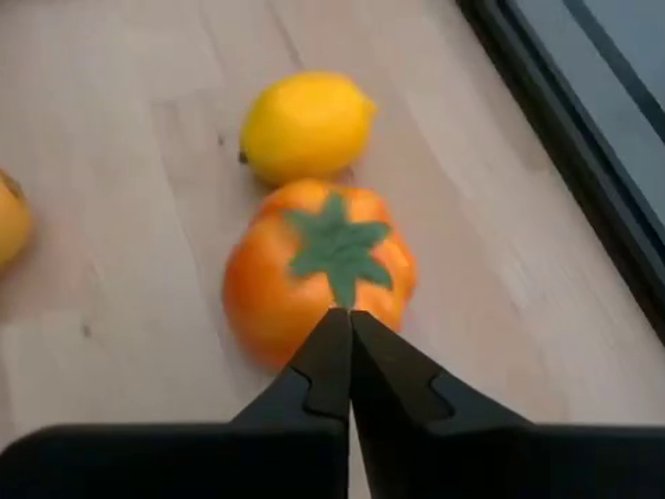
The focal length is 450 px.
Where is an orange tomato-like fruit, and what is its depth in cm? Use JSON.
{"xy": [320, 258], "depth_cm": 16.4}
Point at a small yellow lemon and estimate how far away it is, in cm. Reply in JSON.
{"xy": [308, 124], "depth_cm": 20.0}
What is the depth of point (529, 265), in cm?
23.2
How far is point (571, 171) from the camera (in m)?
0.25
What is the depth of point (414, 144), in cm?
25.1
